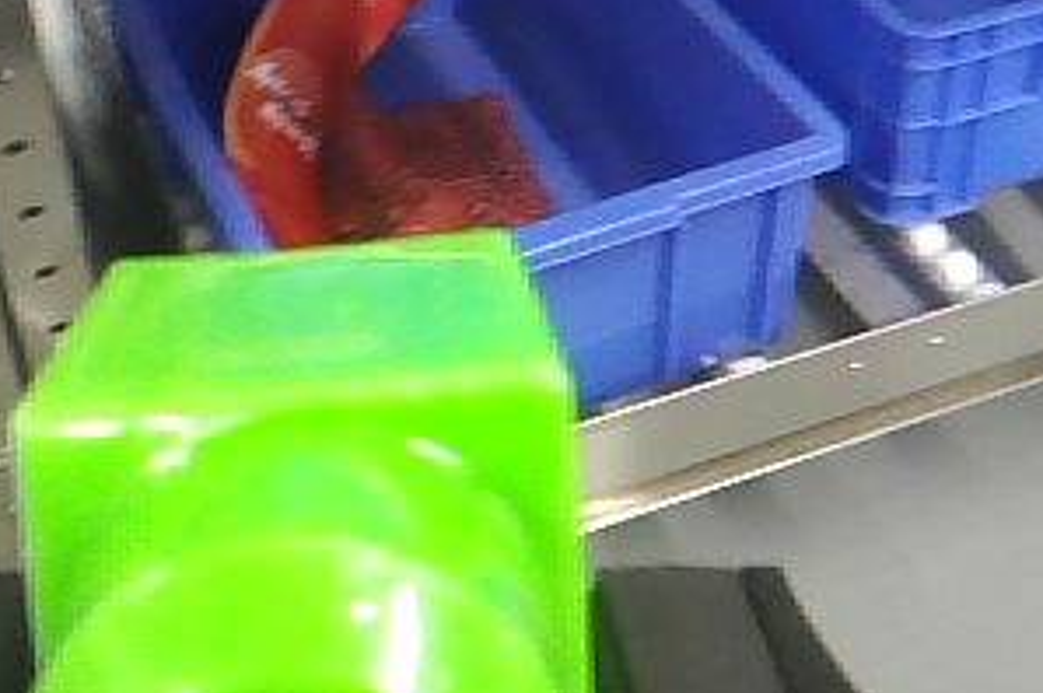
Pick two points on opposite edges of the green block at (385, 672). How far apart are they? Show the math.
Actual span ≈ 3.1 cm
Edge pixels: (32, 684), (592, 666)
Apparent span = √((592 - 32)² + (684 - 666)²) = 560 px
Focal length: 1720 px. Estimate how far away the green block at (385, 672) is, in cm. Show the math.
Distance from the camera = focal length × actual span / apparent span = 1720 × 3.1 / 560 = 9.5 cm
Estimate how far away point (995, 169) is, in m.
1.210
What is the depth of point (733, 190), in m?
1.025
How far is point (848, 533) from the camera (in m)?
1.282
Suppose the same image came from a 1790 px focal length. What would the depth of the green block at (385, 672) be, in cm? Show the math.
Distance from the camera = focal length × actual span / apparent span = 1790 × 3.1 / 560 = 9.9 cm
